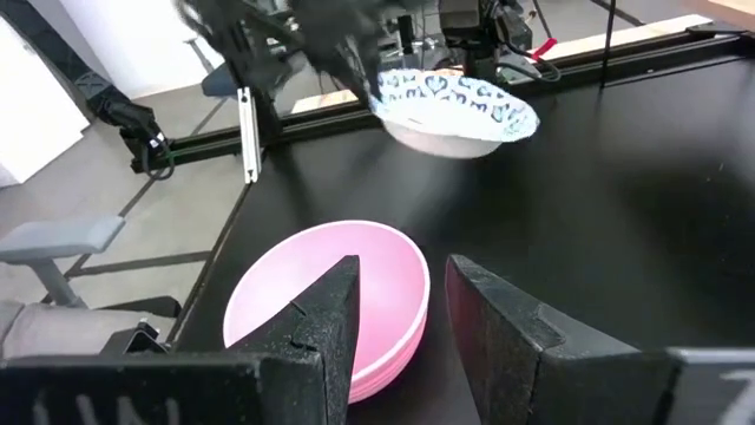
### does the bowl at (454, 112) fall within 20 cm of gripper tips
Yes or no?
no

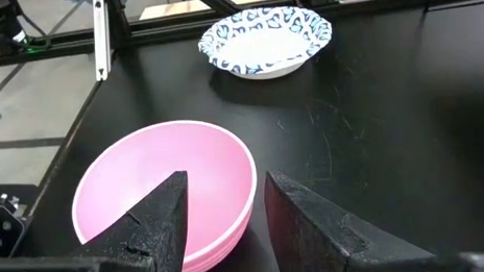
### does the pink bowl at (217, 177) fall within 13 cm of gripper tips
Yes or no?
no

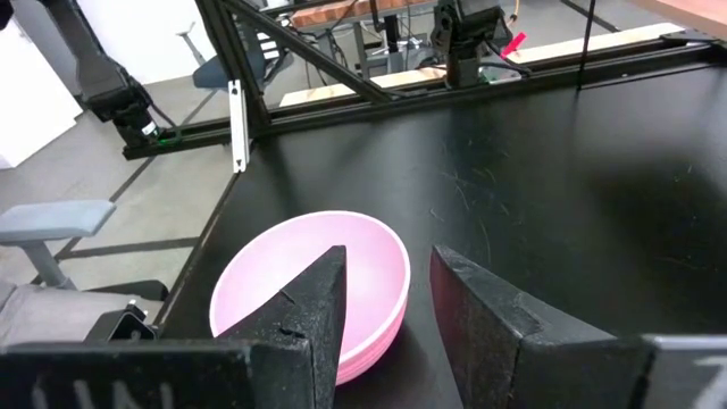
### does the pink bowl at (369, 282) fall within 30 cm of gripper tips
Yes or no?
yes

